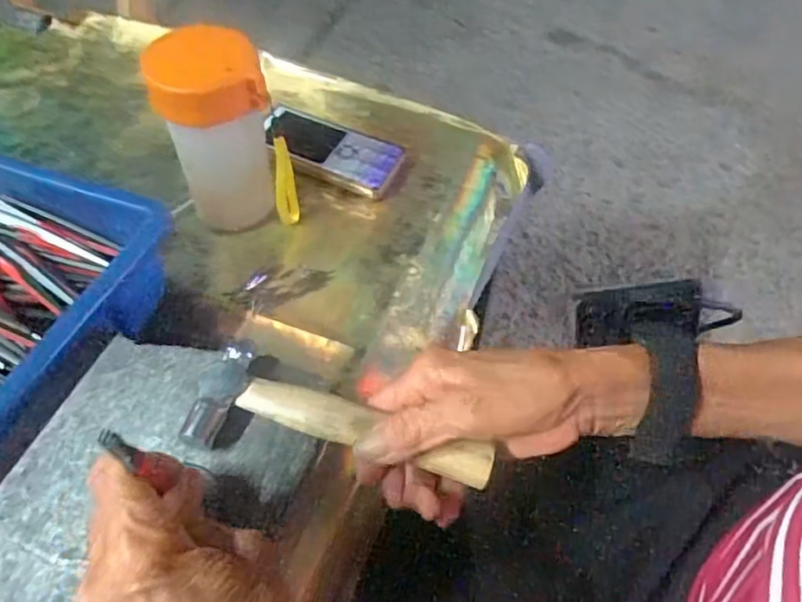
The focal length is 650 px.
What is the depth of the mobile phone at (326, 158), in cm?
52.4
